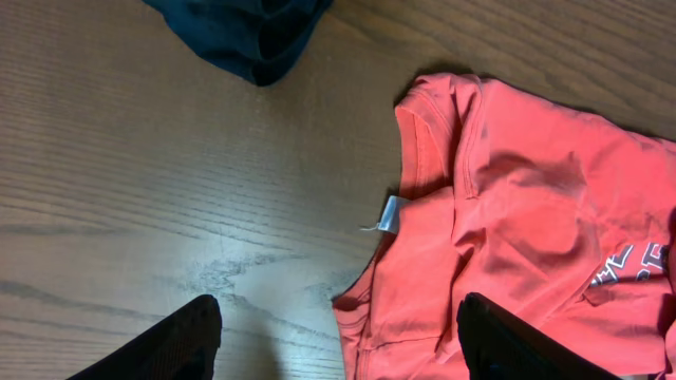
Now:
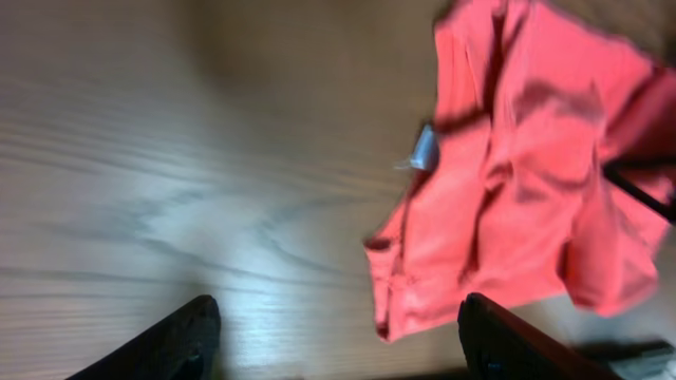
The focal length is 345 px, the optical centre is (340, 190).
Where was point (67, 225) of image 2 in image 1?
[174, 278]
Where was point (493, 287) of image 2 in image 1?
hidden
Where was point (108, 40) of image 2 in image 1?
[223, 142]
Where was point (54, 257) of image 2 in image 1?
[162, 303]
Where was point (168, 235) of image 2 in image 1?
[247, 292]
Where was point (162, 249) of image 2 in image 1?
[241, 303]
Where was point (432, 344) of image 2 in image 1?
out of view
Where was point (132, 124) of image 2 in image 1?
[231, 201]
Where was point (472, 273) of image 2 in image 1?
hidden
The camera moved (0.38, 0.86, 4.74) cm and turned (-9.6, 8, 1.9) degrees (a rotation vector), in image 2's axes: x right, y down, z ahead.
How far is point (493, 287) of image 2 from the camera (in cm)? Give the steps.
In image 1: hidden, so can't triangulate
Depth ≈ 35.5 cm
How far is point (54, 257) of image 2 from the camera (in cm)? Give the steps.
In image 1: (162, 303)
Lens distortion: small
Corrected for the turn = (162, 303) rotated by (9.6, -8, -1.9) degrees = (109, 255)
Parallax in x = 109 − 54 = 55 px
Pixels from centre = 109 − 340 = -231 px
Depth = (focal length × move right − pixels from centre × move ahead) / parallax = (345 × 0.38 − (-231) × 4.74) / 55 = (131.1 − (-1094.94)) / 55 = 1226.04 / 55 = 22.3 cm
